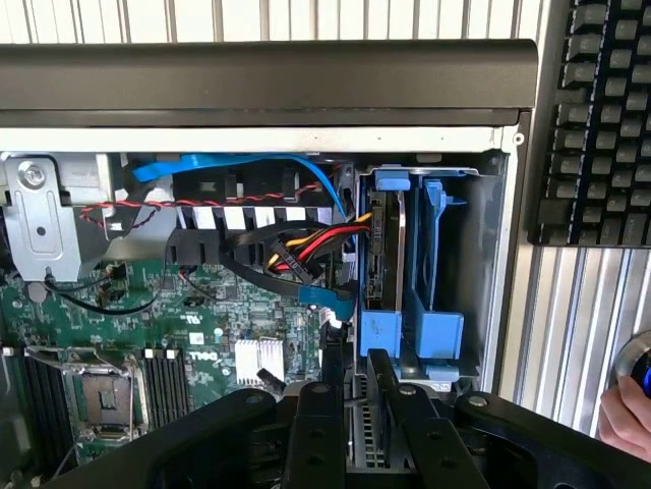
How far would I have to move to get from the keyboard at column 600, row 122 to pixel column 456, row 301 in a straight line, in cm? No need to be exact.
19 cm
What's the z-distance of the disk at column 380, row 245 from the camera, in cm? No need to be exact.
21 cm
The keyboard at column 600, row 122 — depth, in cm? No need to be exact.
30 cm
